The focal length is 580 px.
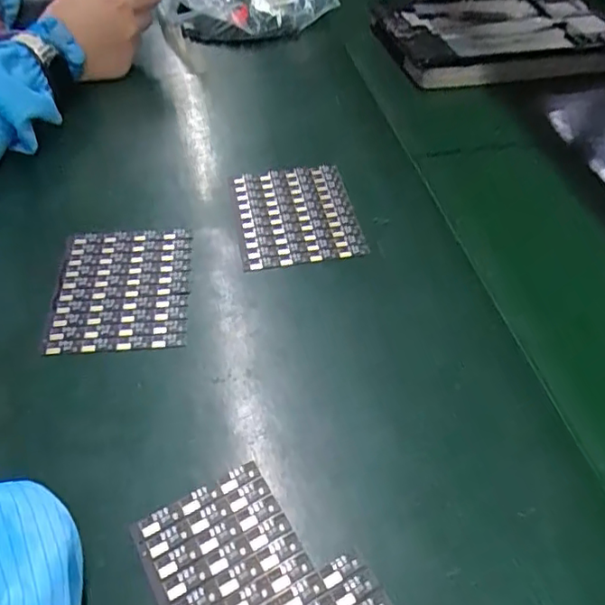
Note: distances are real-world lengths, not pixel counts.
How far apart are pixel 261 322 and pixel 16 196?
27.5cm

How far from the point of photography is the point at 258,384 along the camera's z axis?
316mm

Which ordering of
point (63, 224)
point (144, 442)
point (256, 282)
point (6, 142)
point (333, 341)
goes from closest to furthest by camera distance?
point (144, 442) < point (333, 341) < point (256, 282) < point (6, 142) < point (63, 224)

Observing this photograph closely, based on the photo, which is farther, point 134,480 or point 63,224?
point 63,224

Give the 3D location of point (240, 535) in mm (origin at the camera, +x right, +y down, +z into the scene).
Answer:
(-28, 106, 263)

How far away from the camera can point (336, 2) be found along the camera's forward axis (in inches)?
25.38

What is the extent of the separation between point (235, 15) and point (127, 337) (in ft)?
1.483

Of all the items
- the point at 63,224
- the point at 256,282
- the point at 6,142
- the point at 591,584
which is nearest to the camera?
the point at 591,584

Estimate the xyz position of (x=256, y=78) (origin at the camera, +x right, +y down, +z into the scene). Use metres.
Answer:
(-0.049, -0.239, 0.616)

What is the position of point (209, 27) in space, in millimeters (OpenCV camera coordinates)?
(-96, -282, 592)

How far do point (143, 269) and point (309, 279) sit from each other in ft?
0.352

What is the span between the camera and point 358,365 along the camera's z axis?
32.5 centimetres

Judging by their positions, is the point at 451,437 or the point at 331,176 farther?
the point at 331,176

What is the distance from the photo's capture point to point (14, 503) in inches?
8.81

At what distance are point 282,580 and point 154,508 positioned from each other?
2.69 inches

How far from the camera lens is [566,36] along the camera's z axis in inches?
23.38

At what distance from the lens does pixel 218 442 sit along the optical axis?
29.1cm

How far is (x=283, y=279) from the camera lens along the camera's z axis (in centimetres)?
37.1

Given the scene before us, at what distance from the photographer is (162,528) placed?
0.265m

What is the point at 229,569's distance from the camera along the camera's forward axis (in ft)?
0.831

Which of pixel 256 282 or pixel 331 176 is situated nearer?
pixel 256 282

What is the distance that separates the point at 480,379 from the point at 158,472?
0.597ft

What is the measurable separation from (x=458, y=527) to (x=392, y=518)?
0.100 ft
